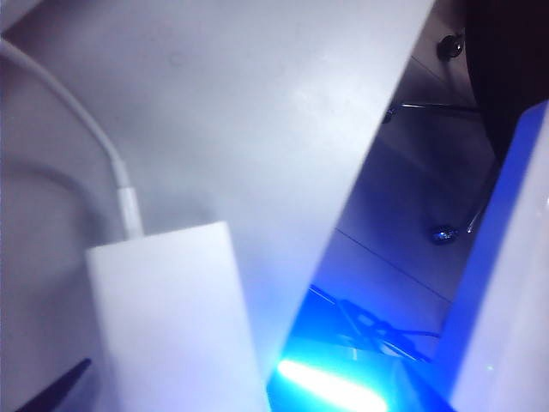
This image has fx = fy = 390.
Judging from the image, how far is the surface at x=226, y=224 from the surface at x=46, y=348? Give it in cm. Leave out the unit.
7.4
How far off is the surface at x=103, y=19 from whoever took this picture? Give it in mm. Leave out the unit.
154
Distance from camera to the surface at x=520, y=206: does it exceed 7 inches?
yes
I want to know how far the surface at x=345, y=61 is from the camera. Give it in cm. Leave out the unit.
19.3
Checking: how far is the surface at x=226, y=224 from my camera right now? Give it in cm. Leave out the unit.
15.7
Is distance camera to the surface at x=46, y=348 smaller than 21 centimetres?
yes
